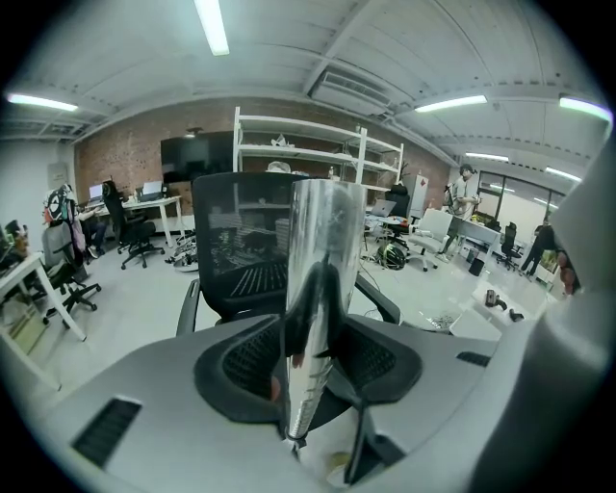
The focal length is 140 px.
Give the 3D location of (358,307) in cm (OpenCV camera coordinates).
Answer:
(46.6, 57.0, 122.5)

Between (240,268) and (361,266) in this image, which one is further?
(361,266)

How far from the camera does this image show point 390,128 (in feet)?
9.021

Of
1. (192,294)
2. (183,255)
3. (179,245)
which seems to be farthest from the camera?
(179,245)

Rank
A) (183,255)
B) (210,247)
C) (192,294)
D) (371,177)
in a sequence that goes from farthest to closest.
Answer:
(371,177), (183,255), (210,247), (192,294)

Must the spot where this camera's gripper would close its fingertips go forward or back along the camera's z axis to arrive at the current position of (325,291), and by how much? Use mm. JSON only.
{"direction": "back", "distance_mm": 37}

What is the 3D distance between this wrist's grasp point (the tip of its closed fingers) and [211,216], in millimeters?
484

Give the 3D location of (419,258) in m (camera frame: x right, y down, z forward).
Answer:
(1.895, 0.232, 2.117)

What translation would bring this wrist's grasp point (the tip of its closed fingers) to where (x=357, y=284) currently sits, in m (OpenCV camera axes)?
(0.172, 0.089, 0.387)

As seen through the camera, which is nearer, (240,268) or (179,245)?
(240,268)

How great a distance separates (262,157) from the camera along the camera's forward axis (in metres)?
2.460

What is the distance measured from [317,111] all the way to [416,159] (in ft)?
10.816

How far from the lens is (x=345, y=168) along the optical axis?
2.949 meters

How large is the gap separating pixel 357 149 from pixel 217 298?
3.638 metres

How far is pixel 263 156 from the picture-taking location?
2.450 metres

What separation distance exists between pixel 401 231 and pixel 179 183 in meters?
4.279

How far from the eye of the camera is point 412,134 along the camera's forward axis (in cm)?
274.7

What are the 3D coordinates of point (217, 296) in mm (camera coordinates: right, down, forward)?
(-310, 177, 444)

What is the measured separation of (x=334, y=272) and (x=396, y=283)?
6.390 feet

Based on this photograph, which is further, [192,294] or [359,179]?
[359,179]

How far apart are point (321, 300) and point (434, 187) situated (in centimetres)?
648.3

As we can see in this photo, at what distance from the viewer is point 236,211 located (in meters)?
0.476

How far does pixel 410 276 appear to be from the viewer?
5.782 ft

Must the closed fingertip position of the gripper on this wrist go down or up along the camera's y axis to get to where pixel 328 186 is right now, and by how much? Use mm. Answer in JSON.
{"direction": "up", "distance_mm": 81}

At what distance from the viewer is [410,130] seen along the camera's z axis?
2676mm

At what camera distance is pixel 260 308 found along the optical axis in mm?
583

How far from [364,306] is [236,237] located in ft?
4.027
